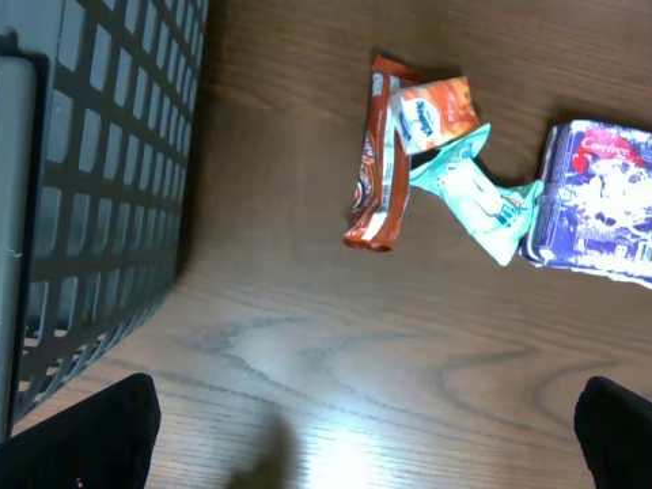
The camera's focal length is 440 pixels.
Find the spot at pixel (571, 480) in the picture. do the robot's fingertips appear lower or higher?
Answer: higher
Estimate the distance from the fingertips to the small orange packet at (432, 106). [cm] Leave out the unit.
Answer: 31.0
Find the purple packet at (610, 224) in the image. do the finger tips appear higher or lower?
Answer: lower
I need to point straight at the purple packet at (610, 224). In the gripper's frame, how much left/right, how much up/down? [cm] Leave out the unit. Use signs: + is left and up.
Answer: [-20.4, -7.3]
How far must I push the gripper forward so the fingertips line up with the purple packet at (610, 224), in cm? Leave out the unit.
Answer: 26.3
